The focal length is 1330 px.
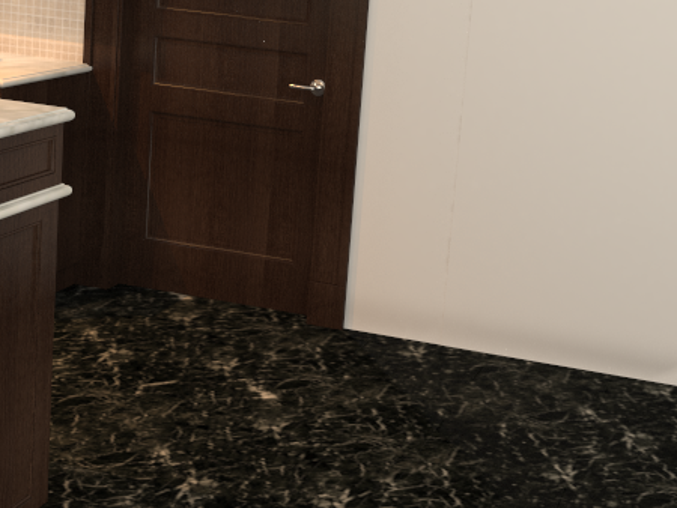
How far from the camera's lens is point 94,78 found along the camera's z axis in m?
5.31

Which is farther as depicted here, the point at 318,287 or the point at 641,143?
the point at 318,287

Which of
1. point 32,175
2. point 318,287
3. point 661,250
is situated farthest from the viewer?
point 318,287

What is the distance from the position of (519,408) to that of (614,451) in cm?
42

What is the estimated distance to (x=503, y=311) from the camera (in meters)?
4.98

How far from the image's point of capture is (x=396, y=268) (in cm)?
508

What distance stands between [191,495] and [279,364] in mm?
1089

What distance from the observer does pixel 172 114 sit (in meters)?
5.34

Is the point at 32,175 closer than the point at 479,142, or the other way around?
the point at 32,175

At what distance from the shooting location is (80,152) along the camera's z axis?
17.6 ft

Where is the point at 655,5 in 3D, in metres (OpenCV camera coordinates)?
(1.11, -0.87, 4.54)

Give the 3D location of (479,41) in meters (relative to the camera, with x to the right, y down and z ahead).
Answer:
(0.51, -0.77, 4.77)

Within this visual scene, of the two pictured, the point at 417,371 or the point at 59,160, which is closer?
the point at 59,160

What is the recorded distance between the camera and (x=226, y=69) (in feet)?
17.1

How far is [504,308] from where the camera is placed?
497cm

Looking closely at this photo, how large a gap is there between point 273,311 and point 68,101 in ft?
3.77

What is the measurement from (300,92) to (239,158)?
376 millimetres

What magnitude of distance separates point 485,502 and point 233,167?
2020 millimetres

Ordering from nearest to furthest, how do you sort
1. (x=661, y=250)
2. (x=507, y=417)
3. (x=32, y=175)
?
1. (x=32, y=175)
2. (x=507, y=417)
3. (x=661, y=250)

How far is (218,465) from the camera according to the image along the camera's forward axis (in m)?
3.93

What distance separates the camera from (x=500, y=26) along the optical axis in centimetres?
473

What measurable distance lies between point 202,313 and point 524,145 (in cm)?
144

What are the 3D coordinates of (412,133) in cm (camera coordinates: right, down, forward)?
(28, -45, 494)
